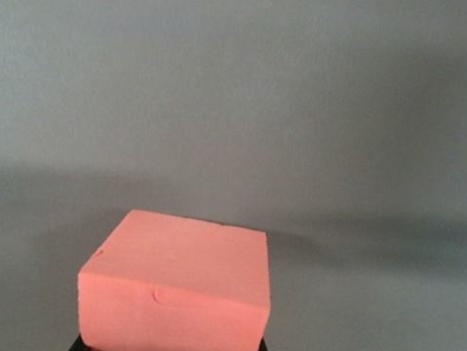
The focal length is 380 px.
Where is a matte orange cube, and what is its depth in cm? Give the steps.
Location: (175, 288)
Opposite edges: (79, 304), (262, 337)
Size in the image = sqrt((262 - 79)**2 + (337 - 304)**2) = 186 px
True size ~ 5.6 cm
Depth = focal length * true size / size in the image = 380 * 5.6 / 186 = 11.4 cm
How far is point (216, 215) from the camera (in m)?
0.21
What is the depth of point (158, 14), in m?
0.19
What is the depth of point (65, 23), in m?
0.19
